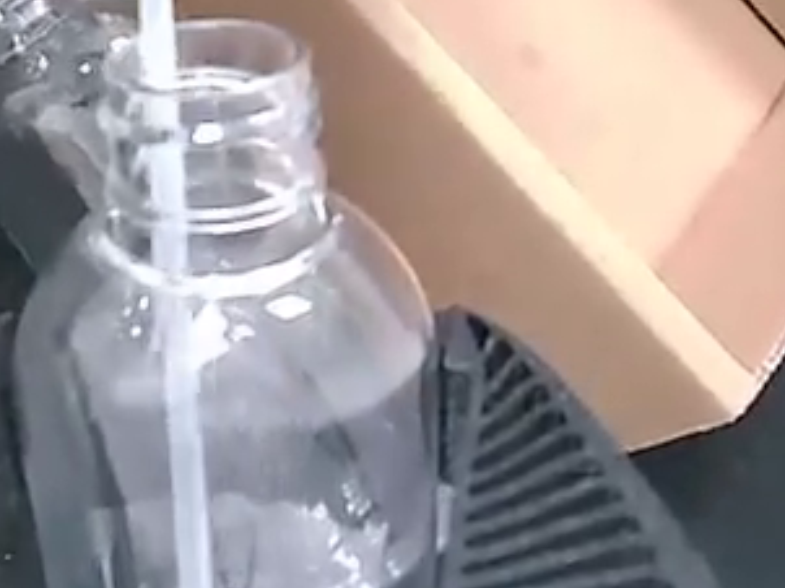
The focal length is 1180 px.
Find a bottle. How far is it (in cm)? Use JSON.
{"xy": [310, 329], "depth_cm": 11.5}
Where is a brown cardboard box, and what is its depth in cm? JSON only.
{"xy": [638, 42], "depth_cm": 26.6}
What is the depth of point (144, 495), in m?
0.112
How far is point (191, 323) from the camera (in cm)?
11.3
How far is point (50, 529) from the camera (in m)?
0.117
